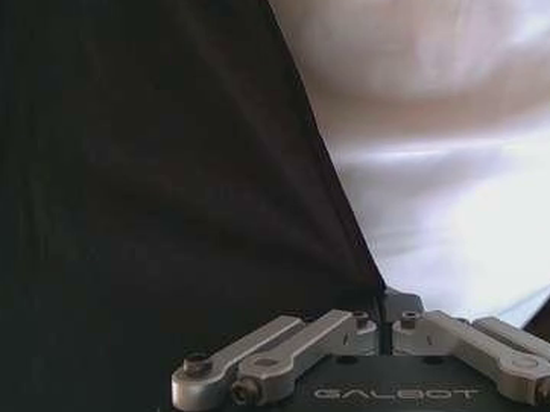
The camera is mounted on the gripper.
Would you say the point at (537, 189) lies more than 40 centimeters from where the camera is?
Answer: No.
Would you say the point at (523, 272) lies more than 60 centimeters from where the camera is?
Answer: No.
Would you say the point at (436, 227) lies more than 30 centimeters from where the camera is?
Answer: No.
Would you say the point at (407, 181) lies more than 50 centimeters from where the camera is?
Answer: No.
Would you say the point at (523, 111) lies more than 60 centimeters from where the camera is?
Answer: No.
Would you say the point at (502, 11) lies more than 50 centimeters from where the camera is?
Answer: No.
What's the camera's distance to the point at (365, 120)? Report lengths in cm.
Answer: Approximately 26.4 centimeters.
